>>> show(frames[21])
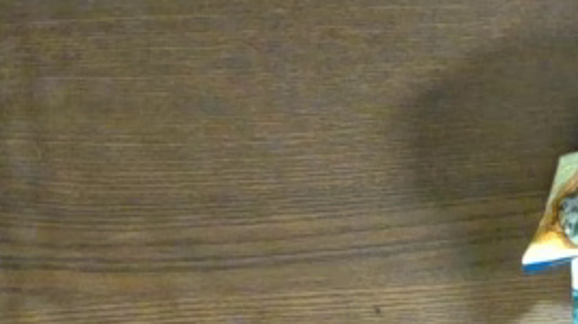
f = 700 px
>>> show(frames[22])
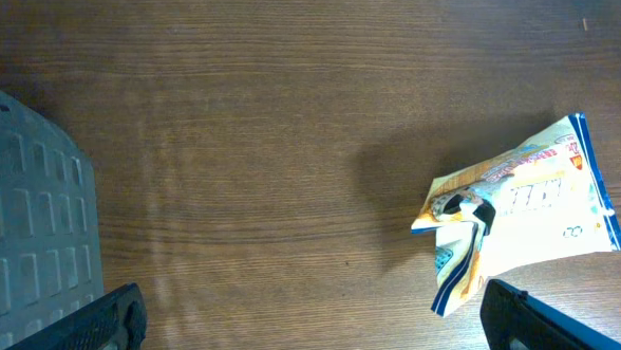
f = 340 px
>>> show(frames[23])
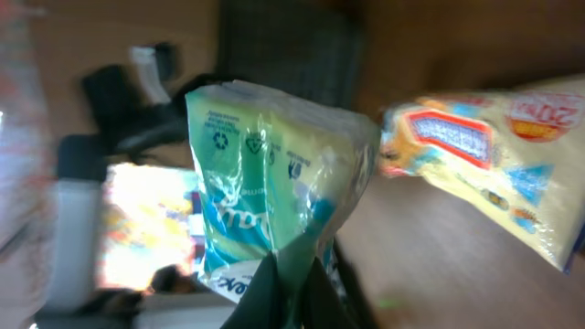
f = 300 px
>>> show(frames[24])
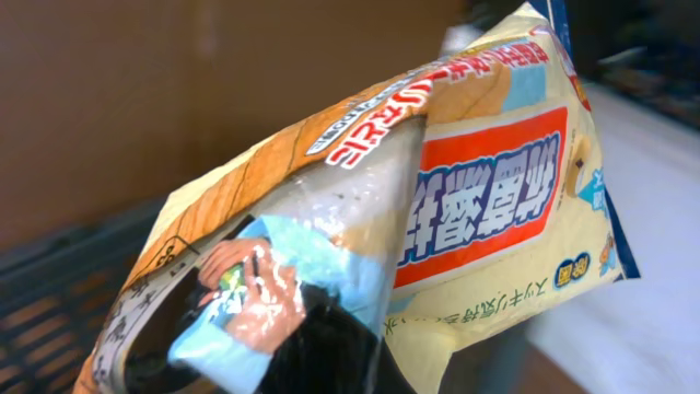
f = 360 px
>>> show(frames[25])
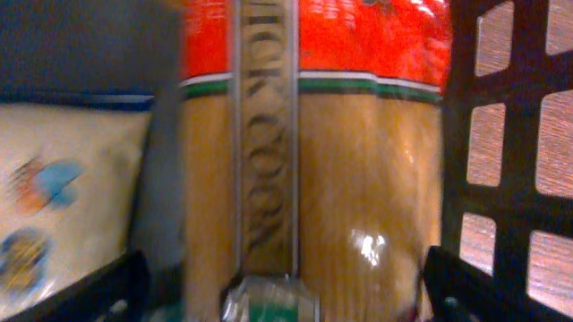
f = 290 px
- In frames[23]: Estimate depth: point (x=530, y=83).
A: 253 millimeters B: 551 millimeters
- A: 253 millimeters
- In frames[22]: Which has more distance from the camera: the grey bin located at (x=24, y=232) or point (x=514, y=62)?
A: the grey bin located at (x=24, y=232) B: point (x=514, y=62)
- B: point (x=514, y=62)
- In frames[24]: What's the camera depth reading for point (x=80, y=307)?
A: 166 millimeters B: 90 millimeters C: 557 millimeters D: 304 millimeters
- D: 304 millimeters
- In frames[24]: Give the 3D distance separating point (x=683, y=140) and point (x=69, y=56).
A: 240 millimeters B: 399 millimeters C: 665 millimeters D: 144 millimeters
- C: 665 millimeters
